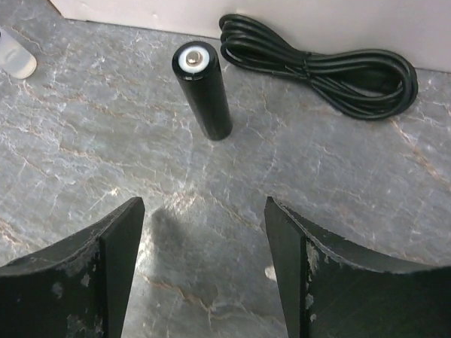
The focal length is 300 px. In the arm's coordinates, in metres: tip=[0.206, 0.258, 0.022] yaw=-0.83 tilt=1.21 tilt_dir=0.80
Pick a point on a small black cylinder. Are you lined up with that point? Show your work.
Small black cylinder: at (196, 65)
Going straight down, the gripper lands at: (208, 209)
Offset right in the picture ≈ 0.007 m, ignoring height (the point only appears left of the landing spot because of the viewpoint)
Offset up in the picture ≈ 0.042 m
Picture right, in the arm's axes = (cos(yaw), sin(yaw)) = (cos(-0.83), sin(-0.83)) = (0.675, -0.738)
Picture up, in the arm's axes = (-sin(yaw), cos(yaw)) = (0.738, 0.675)
Move = offset right · picture right + offset up · picture up = 0.007 · (0.675, -0.738) + 0.042 · (0.738, 0.675) = (0.036, 0.023) m
New position = tip + move = (0.206, 0.258) + (0.036, 0.023) = (0.242, 0.281) m
Distance to move = √(0.036² + 0.023²) = 0.043 m
Lined up (within 0.02 m)? 0.043 ≥ 0.02, so no
